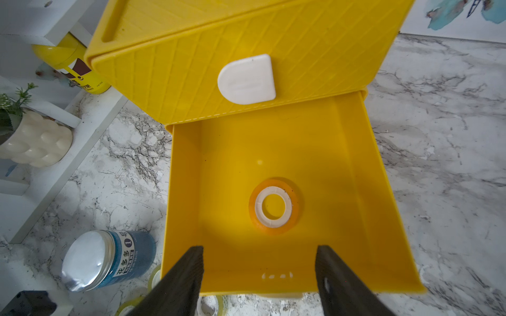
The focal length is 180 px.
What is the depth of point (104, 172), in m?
0.362
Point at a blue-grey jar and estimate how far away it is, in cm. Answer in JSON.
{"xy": [108, 257], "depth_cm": 21.3}
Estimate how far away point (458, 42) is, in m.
0.308
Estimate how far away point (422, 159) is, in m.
0.253
